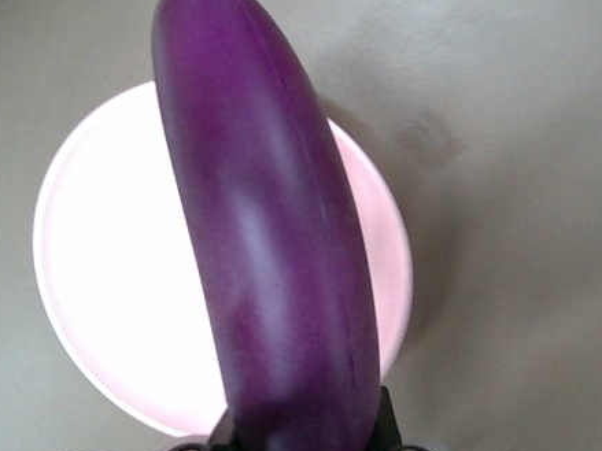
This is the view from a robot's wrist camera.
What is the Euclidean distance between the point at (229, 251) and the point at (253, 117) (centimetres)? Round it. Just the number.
3
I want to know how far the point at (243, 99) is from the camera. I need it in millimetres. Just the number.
107
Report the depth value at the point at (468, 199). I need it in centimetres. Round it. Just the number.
27
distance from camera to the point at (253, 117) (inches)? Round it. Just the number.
4
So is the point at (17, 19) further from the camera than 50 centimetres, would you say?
No.
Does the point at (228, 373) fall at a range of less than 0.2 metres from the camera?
Yes.
